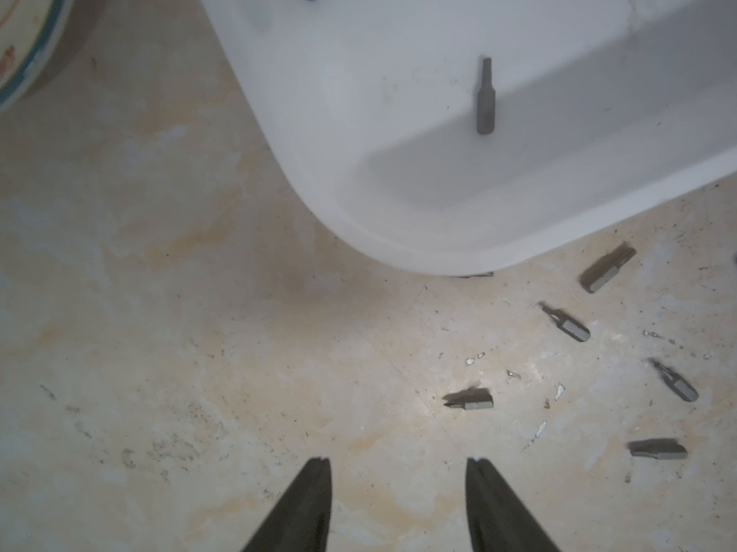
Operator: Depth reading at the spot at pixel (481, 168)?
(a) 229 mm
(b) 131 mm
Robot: b
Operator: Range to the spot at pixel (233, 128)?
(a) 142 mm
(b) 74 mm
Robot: a
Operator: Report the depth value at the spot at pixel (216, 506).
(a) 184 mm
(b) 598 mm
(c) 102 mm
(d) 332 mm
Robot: a
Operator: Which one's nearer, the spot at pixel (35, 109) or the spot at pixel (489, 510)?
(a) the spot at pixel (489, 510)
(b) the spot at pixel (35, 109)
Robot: a
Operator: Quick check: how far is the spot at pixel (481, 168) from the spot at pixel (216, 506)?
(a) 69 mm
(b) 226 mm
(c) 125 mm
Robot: b
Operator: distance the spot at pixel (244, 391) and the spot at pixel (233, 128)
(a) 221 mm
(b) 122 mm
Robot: b
